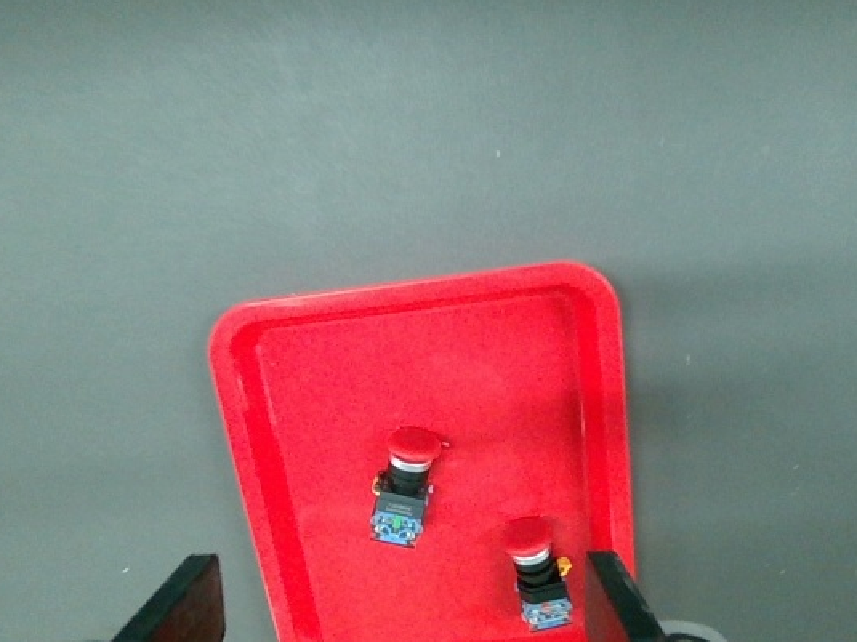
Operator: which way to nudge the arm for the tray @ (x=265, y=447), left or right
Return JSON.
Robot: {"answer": "left"}
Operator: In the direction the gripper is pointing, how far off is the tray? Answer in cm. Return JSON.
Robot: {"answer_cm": 26.9}
